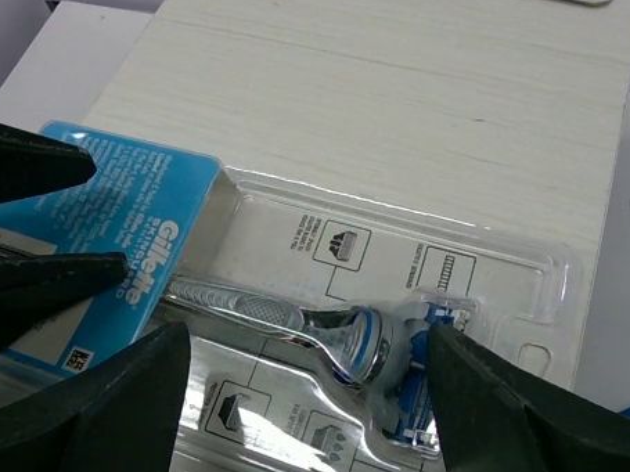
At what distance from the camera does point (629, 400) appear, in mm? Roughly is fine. 469 millimeters
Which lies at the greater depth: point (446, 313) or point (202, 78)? point (202, 78)
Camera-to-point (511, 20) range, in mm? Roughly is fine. 223 millimeters
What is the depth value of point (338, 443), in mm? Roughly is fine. 152 millimeters
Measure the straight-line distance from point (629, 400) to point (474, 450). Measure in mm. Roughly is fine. 451 millimeters
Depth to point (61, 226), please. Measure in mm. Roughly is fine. 170 millimeters
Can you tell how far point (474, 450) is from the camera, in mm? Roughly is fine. 103 millimeters
